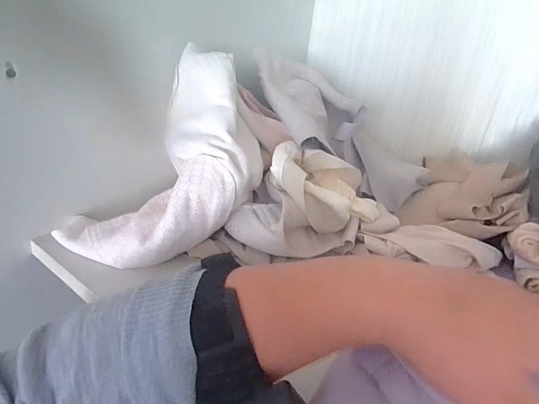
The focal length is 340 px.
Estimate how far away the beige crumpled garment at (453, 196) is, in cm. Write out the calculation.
Edge pixels: (407, 199), (528, 218)
Actual size: about 15.5 cm
Size in the image = sqrt((528 - 407)^2 + (218 - 199)^2) = 122 px
Distance = focal length * actual size / size in the image = 340 * 15.5 / 122 = 43.2 cm
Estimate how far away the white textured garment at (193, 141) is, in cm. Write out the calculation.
Edge pixels: (230, 53), (82, 256)
Actual size: about 24.3 cm
Size in the image = sqrt((230 - 82)^2 + (256 - 53)^2) = 251 px
Distance = focal length * actual size / size in the image = 340 * 24.3 / 251 = 32.9 cm
